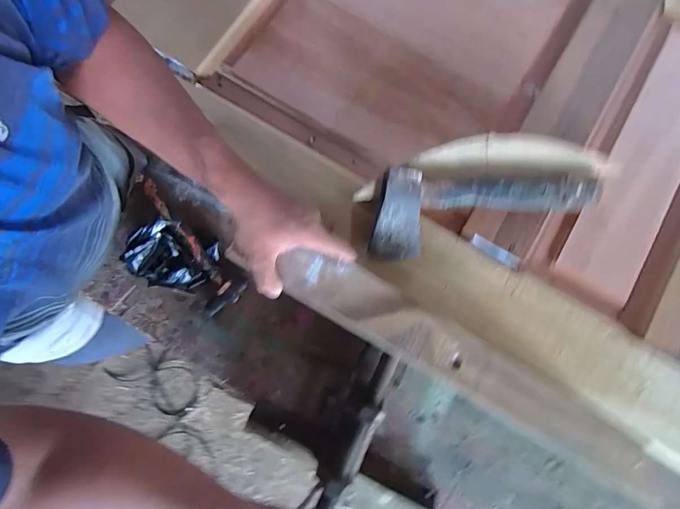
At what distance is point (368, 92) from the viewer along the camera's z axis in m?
0.584

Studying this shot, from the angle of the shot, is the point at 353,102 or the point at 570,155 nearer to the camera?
the point at 570,155

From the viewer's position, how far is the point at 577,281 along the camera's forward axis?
21.26 inches

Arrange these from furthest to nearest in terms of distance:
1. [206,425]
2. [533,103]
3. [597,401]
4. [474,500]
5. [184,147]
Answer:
[206,425] > [533,103] > [474,500] > [597,401] > [184,147]

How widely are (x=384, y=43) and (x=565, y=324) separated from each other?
0.511 metres

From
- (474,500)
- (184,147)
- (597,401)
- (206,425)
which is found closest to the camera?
(184,147)

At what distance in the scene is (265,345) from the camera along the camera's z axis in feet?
1.946

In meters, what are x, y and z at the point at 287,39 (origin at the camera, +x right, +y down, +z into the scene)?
(-0.086, -0.353, 0.611)

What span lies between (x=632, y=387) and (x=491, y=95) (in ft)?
1.555

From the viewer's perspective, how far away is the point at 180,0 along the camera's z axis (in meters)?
0.657

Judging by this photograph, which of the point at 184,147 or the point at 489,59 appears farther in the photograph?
the point at 489,59

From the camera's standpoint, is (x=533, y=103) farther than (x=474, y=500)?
Yes

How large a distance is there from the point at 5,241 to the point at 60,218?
0.065 metres

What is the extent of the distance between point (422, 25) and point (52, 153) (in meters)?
0.583

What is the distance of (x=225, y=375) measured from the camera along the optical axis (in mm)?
579

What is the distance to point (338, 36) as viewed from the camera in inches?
24.00

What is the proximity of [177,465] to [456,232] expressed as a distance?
475mm

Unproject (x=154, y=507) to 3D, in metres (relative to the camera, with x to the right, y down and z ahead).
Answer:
(-0.208, 0.285, 0.418)

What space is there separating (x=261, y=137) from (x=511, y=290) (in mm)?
427

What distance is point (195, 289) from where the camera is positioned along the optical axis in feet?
1.991

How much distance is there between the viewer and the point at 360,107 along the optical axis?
1.901 feet

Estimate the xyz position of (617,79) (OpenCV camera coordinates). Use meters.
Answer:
(0.452, -0.285, 0.606)

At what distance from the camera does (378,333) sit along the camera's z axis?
1.454ft
